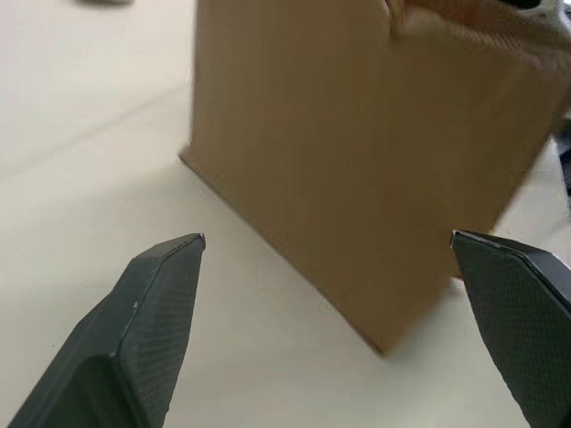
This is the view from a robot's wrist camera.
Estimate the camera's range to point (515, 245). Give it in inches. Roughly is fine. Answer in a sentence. From the lens, point (515, 245) is about 3in away.
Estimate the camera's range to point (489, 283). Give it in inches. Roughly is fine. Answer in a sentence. From the lens, point (489, 283) is about 3in away.
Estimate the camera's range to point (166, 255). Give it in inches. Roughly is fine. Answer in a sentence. From the lens, point (166, 255) is about 3in away.
